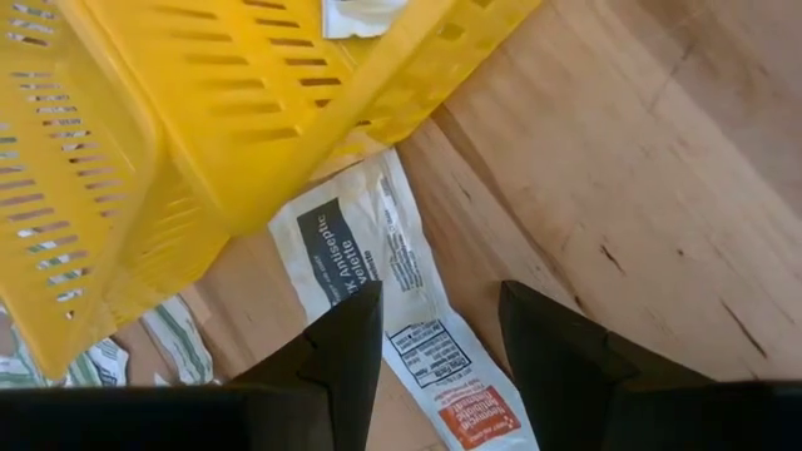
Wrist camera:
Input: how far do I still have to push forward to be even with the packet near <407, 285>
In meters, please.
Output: I'd say 0.012m.
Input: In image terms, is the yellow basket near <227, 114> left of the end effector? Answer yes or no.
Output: Yes.
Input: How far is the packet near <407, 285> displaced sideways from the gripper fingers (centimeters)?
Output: Roughly 1.1cm left.
